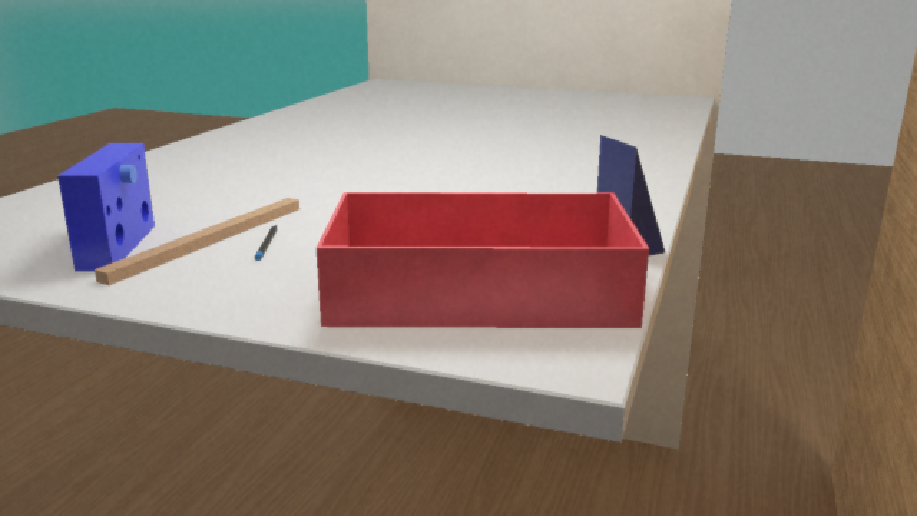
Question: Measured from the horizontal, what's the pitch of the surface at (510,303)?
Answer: 90°

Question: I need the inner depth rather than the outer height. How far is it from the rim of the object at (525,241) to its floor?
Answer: 0.064 m

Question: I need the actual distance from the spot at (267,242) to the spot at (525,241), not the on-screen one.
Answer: 0.258 m

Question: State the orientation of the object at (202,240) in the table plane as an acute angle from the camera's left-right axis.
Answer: 61°

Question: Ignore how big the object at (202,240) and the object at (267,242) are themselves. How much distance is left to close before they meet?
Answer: 0.020 m

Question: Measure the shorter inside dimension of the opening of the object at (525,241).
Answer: 0.148 m

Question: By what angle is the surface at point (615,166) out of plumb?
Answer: 0°

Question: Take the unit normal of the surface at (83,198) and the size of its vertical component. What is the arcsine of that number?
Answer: 0°

